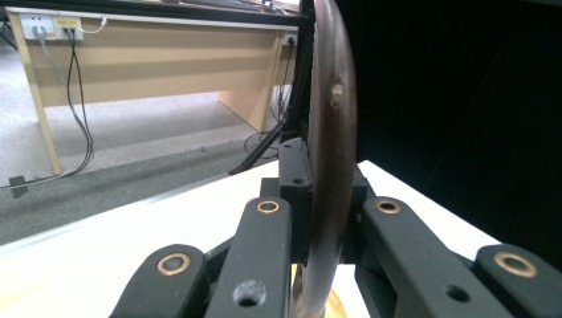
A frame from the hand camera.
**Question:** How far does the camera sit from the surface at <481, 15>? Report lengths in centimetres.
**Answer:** Around 90 cm

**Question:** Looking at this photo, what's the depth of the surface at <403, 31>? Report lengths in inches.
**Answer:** Around 42 in

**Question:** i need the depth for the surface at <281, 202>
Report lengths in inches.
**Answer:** Around 3 in

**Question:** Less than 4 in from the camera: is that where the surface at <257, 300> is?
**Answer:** Yes

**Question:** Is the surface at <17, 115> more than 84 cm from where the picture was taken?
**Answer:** Yes

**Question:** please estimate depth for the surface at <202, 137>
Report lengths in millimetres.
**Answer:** Around 1787 mm

